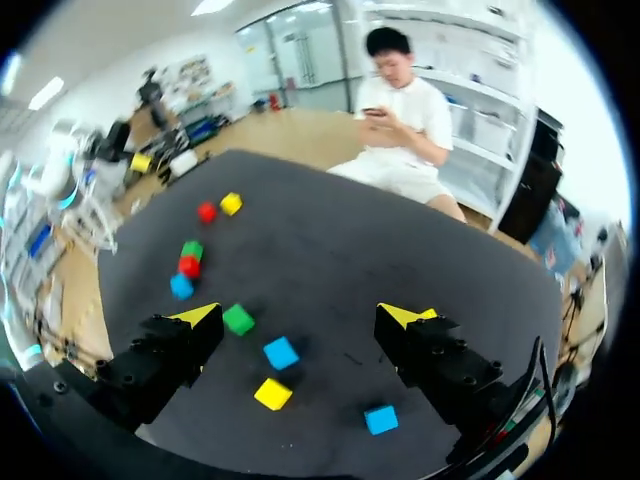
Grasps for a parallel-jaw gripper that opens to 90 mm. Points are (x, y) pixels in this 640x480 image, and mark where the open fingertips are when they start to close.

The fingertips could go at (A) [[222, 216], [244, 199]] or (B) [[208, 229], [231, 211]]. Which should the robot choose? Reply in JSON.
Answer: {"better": "A", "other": "finger_hits_object"}

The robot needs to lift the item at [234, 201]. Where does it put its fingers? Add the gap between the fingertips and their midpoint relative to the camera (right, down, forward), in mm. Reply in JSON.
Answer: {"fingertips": [[220, 212], [243, 201]], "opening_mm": 61, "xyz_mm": [-174, -60, 476]}

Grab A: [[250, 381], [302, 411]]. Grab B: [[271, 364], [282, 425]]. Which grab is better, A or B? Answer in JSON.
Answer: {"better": "A", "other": "blocked"}

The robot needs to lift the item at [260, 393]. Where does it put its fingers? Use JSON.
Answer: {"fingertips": [[260, 382], [294, 406]]}

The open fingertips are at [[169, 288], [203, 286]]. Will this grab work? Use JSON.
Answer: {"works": true}

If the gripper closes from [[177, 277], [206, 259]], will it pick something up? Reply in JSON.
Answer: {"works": true}

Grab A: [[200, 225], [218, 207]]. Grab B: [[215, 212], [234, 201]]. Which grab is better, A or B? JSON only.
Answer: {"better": "A", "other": "finger_hits_object"}

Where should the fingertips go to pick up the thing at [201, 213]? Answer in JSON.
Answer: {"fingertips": [[198, 220], [217, 209]]}

